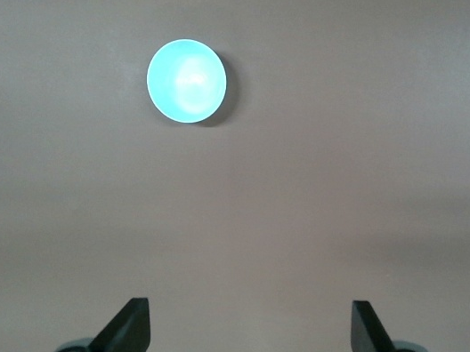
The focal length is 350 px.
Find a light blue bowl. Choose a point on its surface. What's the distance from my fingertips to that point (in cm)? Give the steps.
Where the fingertips would meet: at (253, 307), depth ≈ 16.4 cm
Light blue bowl: at (188, 80), depth ≈ 54.7 cm
Forward = object depth - fingertip depth = 54.7 - 16.4 = 38.3 cm
Right of the fingertips ≈ -12.9 cm
Down from the fingertips ≈ -22.3 cm
Straight-line distance = sqrt(forward^2 + right^2 + down^2) = sqrt(38.3^2 + (-12.9)^2 + (-22.3)^2) = 46.2 cm
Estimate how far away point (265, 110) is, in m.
0.554
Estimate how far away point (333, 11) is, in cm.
51.9
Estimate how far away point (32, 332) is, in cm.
65.6
